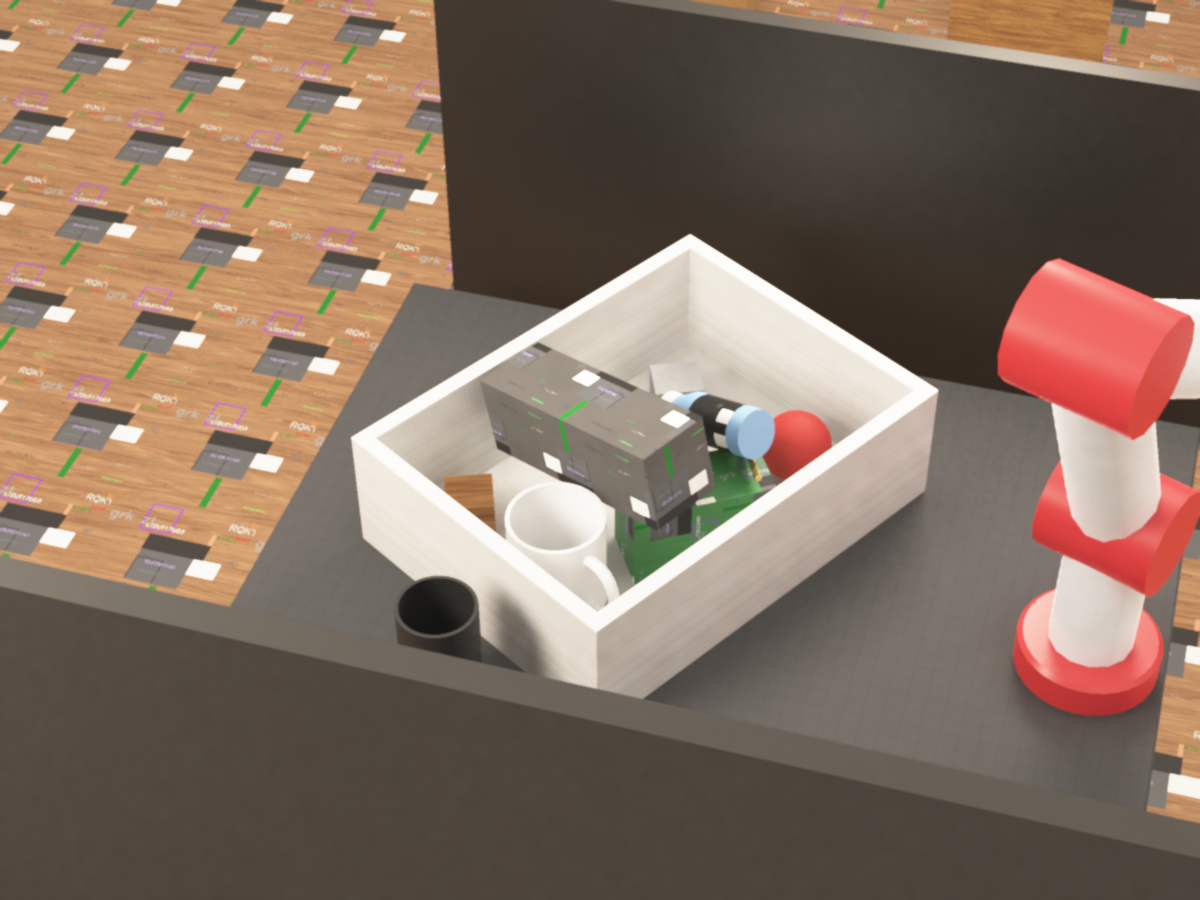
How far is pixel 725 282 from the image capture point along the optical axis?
6.523ft

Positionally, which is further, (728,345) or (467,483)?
(728,345)

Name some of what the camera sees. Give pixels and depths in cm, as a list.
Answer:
- bottle (729, 423): 180.5 cm

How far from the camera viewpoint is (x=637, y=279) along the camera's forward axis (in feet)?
6.463

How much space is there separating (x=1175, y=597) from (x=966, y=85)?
500mm

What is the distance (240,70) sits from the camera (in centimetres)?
375.0

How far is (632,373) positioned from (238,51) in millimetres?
1973

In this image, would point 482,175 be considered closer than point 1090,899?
No

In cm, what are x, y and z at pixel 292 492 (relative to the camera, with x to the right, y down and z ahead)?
(-42.3, 5.8, 299.2)

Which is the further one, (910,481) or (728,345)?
(728,345)

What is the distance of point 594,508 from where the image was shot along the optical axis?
1.805 m

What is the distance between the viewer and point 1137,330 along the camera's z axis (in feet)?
4.564

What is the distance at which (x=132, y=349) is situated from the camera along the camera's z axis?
3215mm

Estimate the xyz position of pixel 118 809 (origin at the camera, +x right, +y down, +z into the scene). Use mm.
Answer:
(-275, 205, 1240)

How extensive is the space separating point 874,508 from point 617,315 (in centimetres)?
29.6

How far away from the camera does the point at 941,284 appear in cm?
213.6

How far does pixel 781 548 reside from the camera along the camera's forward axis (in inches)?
70.98

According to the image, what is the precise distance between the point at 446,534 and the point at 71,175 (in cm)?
197.3
